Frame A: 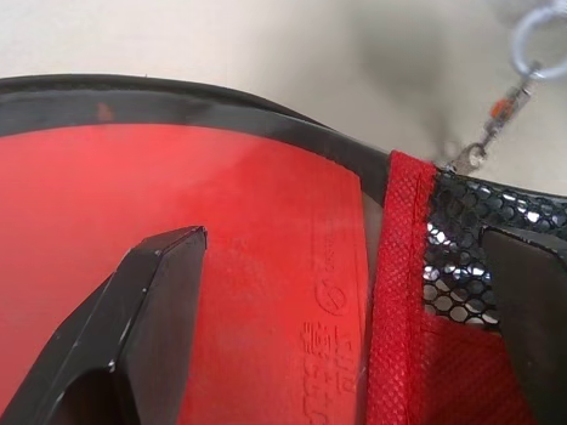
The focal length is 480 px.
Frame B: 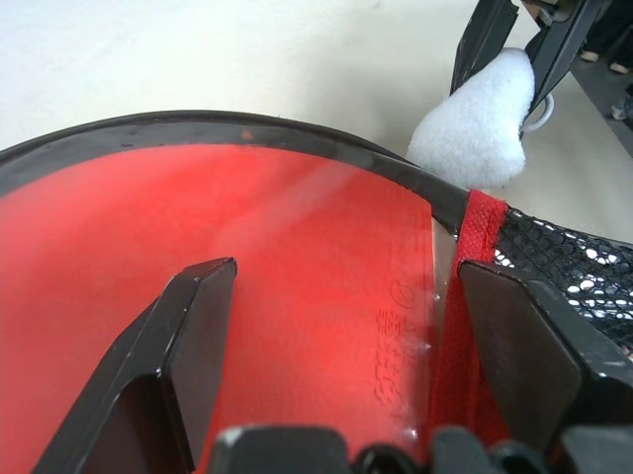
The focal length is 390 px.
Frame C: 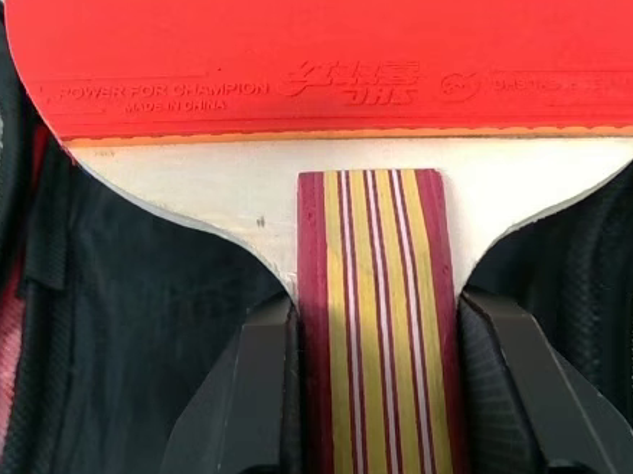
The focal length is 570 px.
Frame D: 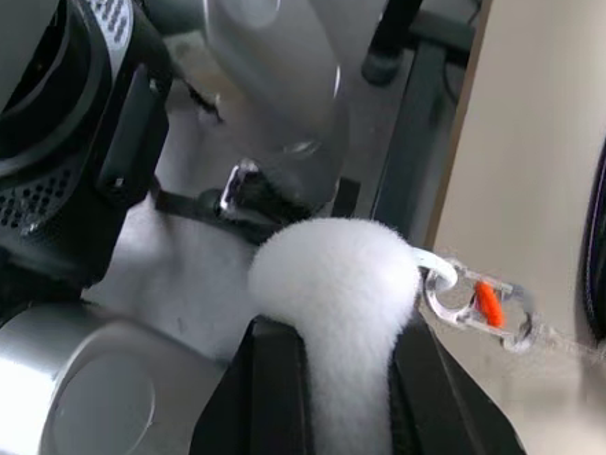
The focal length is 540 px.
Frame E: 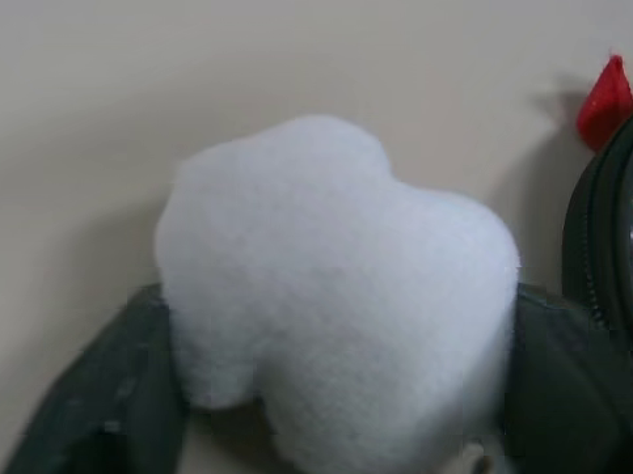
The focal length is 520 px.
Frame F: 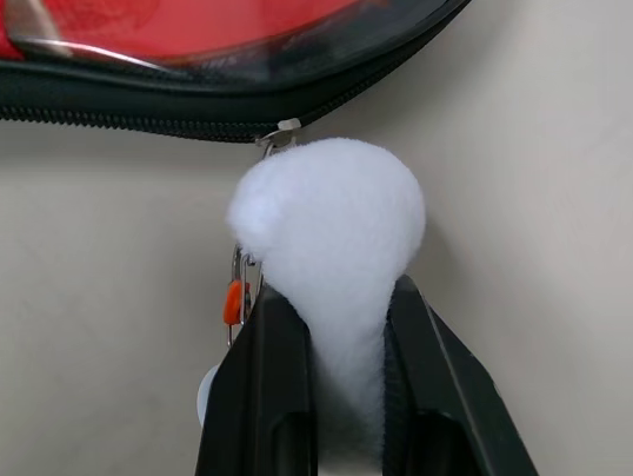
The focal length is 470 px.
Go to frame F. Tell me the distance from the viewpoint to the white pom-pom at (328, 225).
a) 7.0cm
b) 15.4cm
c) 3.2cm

a

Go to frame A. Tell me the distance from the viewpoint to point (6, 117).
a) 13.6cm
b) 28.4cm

a

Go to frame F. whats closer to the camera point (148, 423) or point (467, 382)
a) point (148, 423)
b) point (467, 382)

b

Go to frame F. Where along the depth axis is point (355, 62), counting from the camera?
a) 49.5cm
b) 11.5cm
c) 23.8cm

b

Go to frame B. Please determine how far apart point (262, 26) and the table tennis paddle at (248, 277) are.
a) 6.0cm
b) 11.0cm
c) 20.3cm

c

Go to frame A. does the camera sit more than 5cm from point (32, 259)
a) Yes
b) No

a

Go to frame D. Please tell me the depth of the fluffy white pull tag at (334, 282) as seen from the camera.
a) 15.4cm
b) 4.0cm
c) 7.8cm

c

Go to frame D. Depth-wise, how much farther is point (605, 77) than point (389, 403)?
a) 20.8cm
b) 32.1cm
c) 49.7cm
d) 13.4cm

d

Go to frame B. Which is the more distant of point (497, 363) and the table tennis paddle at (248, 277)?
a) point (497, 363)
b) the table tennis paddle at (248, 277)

b

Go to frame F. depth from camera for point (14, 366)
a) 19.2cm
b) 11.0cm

b

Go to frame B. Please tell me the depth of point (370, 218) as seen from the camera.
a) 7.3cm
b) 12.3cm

b

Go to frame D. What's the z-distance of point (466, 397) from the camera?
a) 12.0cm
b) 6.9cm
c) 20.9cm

b

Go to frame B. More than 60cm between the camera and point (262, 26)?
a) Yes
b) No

b

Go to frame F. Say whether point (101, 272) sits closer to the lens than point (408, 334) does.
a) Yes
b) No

b

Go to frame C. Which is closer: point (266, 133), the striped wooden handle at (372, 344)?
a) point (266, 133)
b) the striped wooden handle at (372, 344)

b

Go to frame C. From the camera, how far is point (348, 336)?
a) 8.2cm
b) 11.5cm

a

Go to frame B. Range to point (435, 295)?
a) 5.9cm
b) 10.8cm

b

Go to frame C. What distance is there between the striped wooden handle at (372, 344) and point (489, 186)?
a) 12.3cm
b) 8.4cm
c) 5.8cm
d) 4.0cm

d

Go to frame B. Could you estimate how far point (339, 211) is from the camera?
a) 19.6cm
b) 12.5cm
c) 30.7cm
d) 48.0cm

b

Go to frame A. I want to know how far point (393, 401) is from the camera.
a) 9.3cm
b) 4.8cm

a

